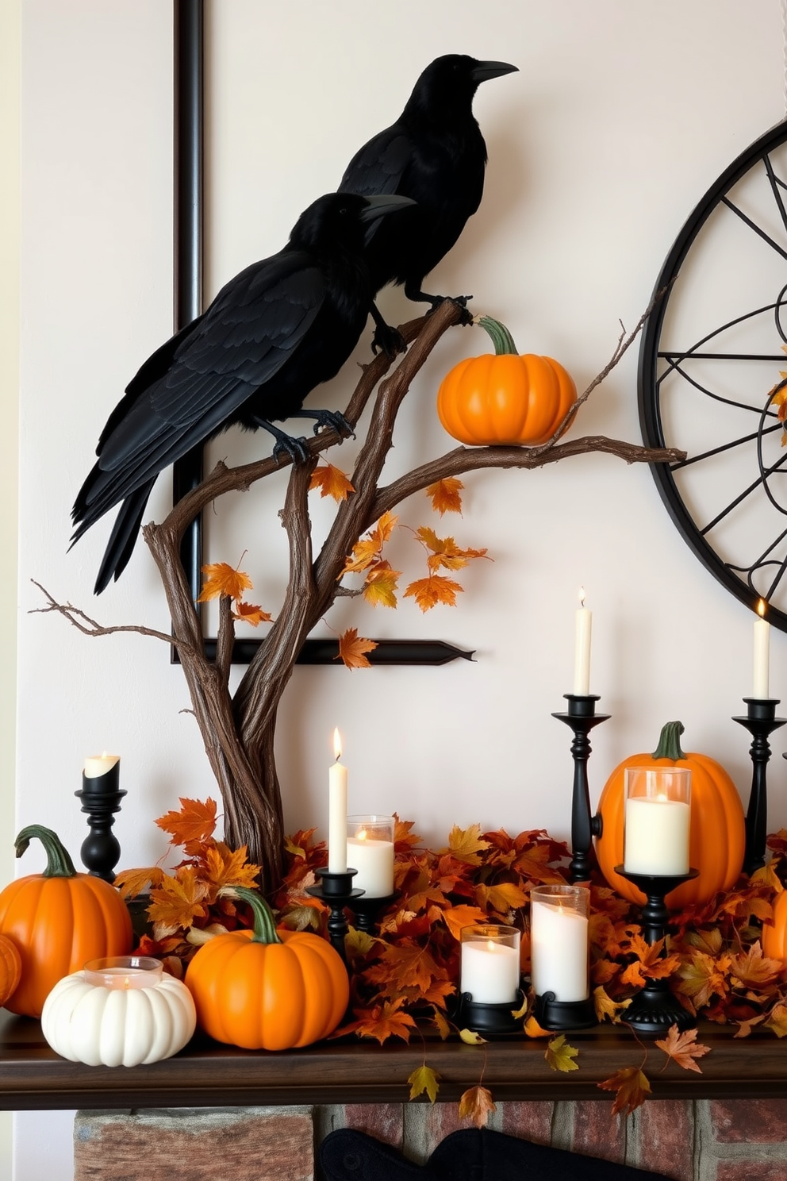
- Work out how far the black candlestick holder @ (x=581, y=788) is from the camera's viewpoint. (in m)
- The black candlestick holder @ (x=581, y=788) appears at a camera distance of 1.85 m.
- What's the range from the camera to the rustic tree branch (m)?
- Looking through the camera, the rustic tree branch is about 1.83 m away.
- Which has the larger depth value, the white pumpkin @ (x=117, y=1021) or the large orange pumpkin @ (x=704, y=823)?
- Out of the white pumpkin @ (x=117, y=1021) and the large orange pumpkin @ (x=704, y=823), the one further from the camera is the large orange pumpkin.
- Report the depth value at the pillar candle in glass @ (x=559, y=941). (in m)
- Relative to the camera, the pillar candle in glass @ (x=559, y=941) sits at a depth of 1.62 m.
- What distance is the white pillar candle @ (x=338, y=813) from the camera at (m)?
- From the viewpoint of this photo, the white pillar candle @ (x=338, y=813) is 1.63 m away.
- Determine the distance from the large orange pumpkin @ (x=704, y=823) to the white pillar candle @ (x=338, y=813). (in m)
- The straight-line distance between the large orange pumpkin @ (x=704, y=823) and the white pillar candle @ (x=338, y=813) is 0.46 m.
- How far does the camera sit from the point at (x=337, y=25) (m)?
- The z-distance from the camera to the point at (x=337, y=25) is 1.97 m.
